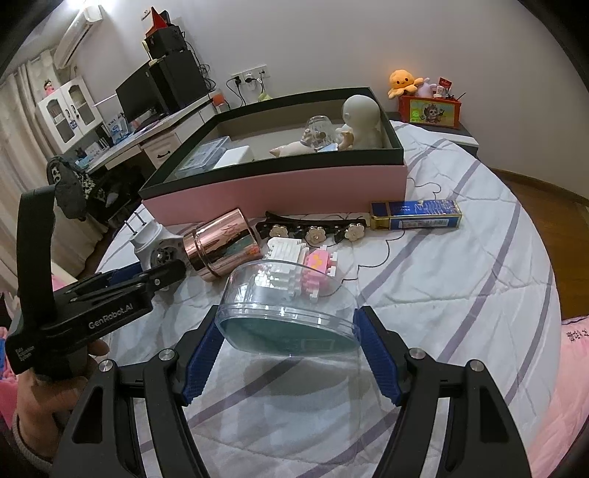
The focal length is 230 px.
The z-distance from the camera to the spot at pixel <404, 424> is 4 cm.
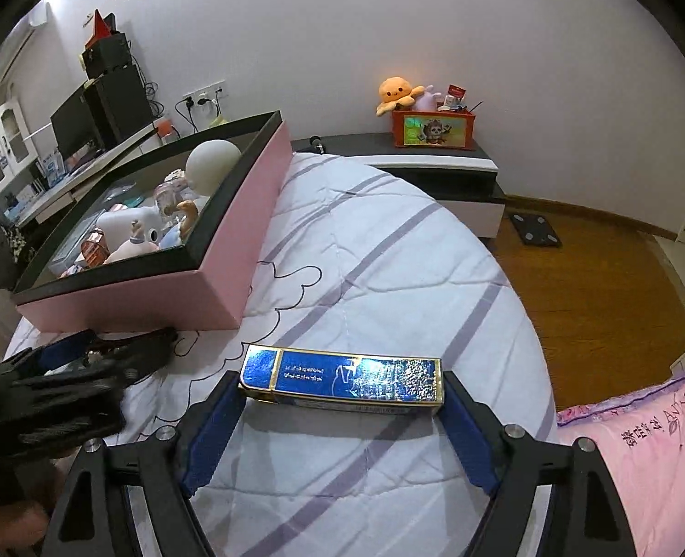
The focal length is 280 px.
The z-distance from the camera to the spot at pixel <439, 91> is 101 cm.
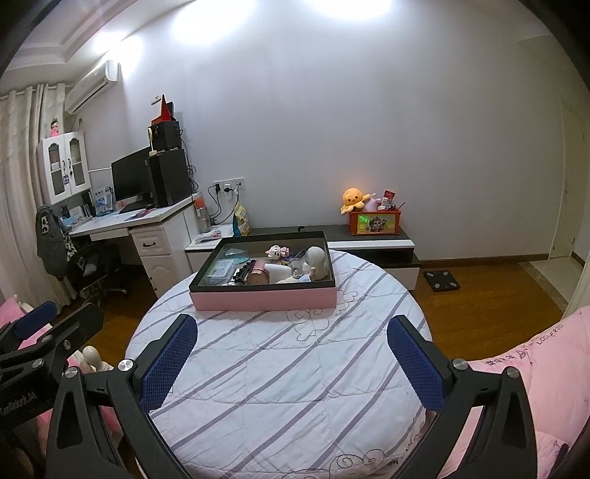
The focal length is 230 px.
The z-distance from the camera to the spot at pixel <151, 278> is 139 cm.
